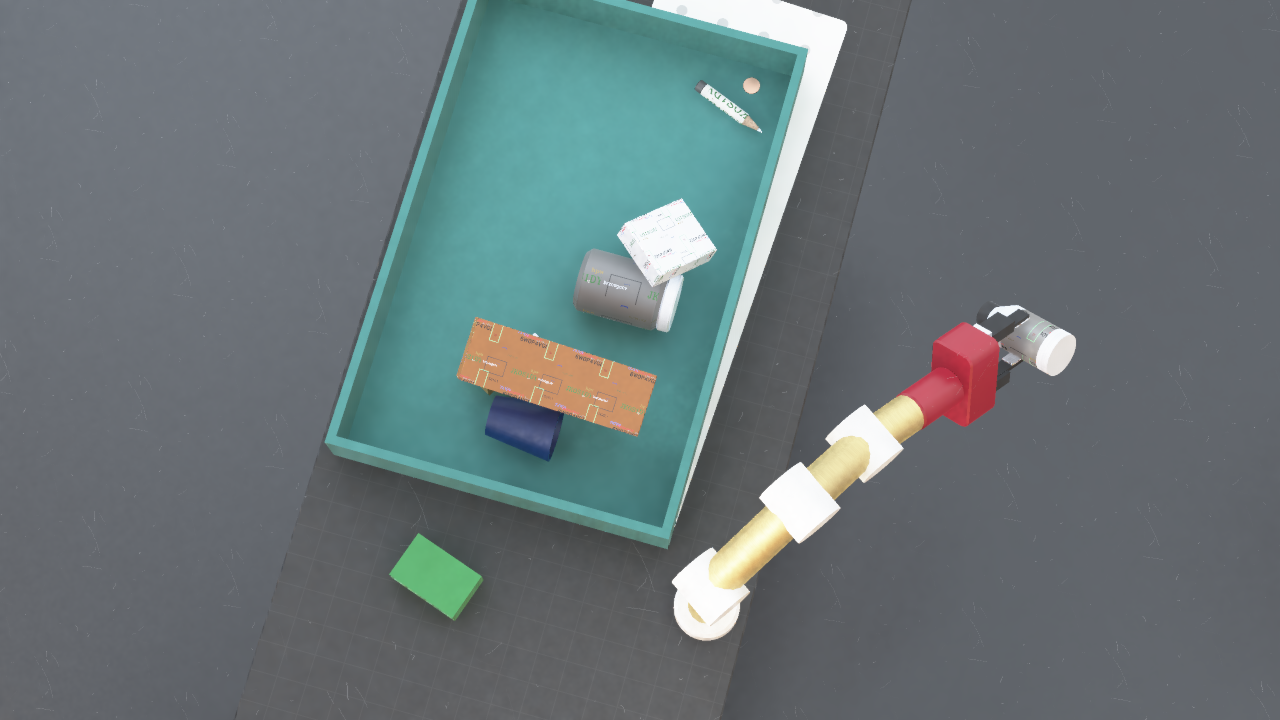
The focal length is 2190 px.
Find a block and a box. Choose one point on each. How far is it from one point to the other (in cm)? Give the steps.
Block: at (436, 577), depth: about 246.3 cm
Box: at (556, 376), depth: about 240.1 cm
Difference across the image: about 26.5 cm
Depth difference = 246.3 - 240.1 = 6.2 cm
Straight-line distance = sqrt(difference across the image^2 + depth difference^2) = sqrt(26.5^2 + 6.2^2) = 27.2 cm
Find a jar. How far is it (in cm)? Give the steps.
Location: (624, 292)
Opposite edges: (578, 277), (677, 304)
Size in the image = sqrt((677 - 578)^2 + (304 - 277)^2) = 103 px
Physical size: about 11.7 cm
Depth = focal length * physical size / size in the image = 2190 * 11.7 / 103 = 248.8 cm
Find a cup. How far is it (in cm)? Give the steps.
Location: (524, 426)
Opposite edges: (489, 415), (557, 437)
Size in the image = sqrt((557 - 489)^2 + (437 - 415)^2) = 71 px
Physical size: about 8.3 cm
Depth = focal length * physical size / size in the image = 2190 * 8.3 / 71 = 256.0 cm
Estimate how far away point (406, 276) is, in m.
2.57
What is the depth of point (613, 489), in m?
2.51
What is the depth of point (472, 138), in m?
2.61
